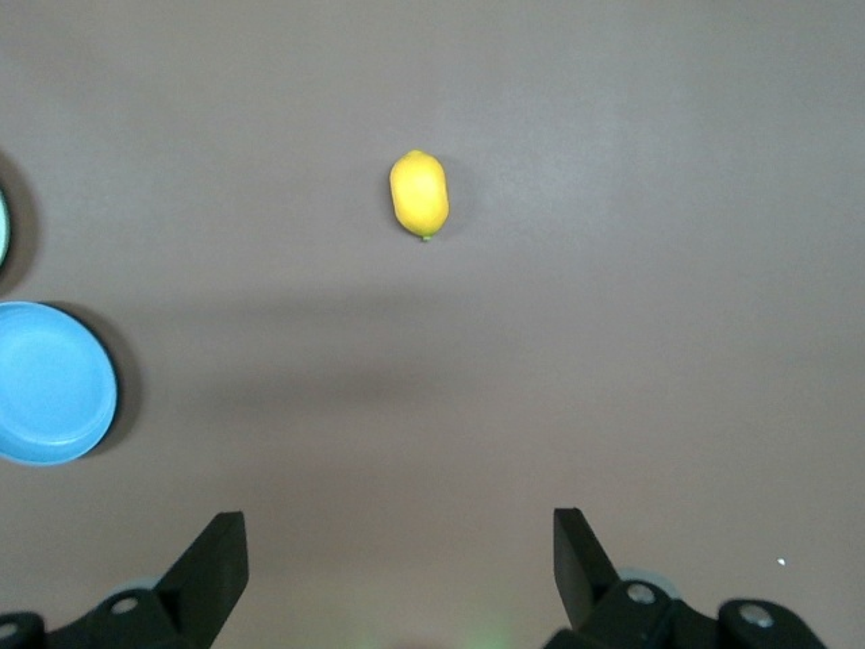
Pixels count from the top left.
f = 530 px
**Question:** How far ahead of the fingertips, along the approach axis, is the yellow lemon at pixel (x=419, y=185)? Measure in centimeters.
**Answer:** 39.1

